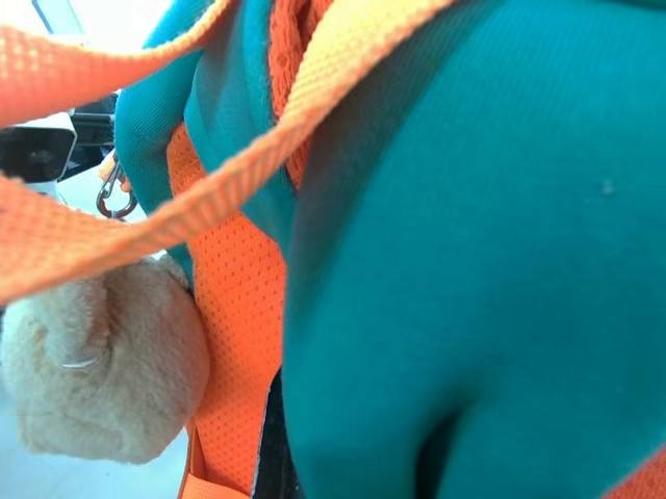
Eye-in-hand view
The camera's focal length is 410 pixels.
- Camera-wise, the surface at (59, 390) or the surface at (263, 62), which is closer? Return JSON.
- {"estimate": "surface at (263, 62)"}
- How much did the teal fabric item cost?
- The photo doesn't show its price, so I can't tell.
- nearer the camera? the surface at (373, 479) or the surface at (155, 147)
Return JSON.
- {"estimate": "surface at (373, 479)"}
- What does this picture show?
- It is a close-up of teal fabric with orange mesh material and straps, with a fuzzy beige plush item and a metal clip at the left.
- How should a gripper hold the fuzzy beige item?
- Gently, with a soft grip.
